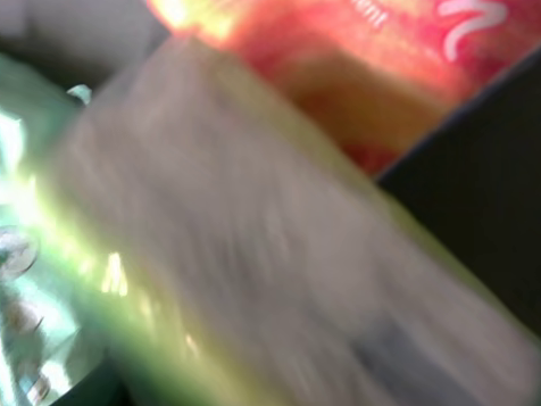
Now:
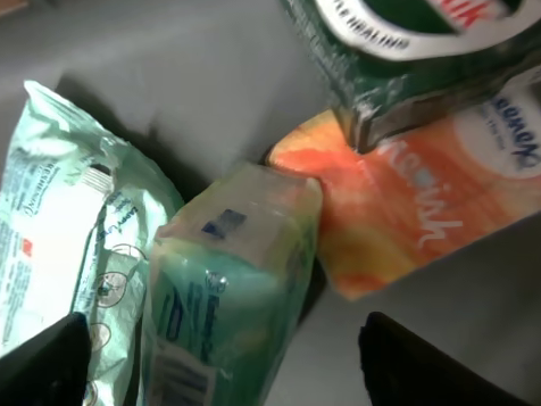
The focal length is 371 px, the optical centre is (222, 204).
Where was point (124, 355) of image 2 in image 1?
[74, 331]
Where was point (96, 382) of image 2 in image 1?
[43, 370]
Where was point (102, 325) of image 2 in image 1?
[22, 303]
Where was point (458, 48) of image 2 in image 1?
out of view
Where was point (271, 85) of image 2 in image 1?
out of view
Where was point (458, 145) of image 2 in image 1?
out of view
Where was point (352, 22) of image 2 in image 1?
out of view
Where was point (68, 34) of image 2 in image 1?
out of view
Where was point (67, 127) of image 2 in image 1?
out of view
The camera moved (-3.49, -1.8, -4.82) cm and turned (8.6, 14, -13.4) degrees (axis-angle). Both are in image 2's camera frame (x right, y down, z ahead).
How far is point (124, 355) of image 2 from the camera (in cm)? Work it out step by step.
Same point in image 1: (74, 331)
Lens distortion: small
Without the rotation = (74, 331) rotated by (-8.6, -14, 13.4) degrees = (-100, 364)
Parallax in x = -100 − 124 = -224 px
Pixels from centre = -100 − 222 = -322 px
Depth = (focal length × move right − pixels from centre × move ahead) ÷ parallax = (371 × (-3.49) − (-322) × (-4.82)) ÷ (-224) = (-1294.79 − 1552.04) ÷ (-224) = -2846.83 ÷ (-224) = 12.7 cm
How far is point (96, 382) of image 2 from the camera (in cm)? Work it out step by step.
Same point in image 1: (43, 370)
Lens distortion: small
Without the rotation = (43, 370) rotated by (-8.6, -14, 13.4) degrees = (-164, 410)
Parallax in x = -164 − 96 = -260 px
Pixels from centre = -164 − 222 = -386 px
Depth = (focal length × move right − pixels from centre × move ahead) ÷ parallax = (371 × (-3.49) − (-386) × (-4.82)) ÷ (-260) = (-1294.79 − 1860.52) ÷ (-260) = -3155.31 ÷ (-260) = 12.1 cm
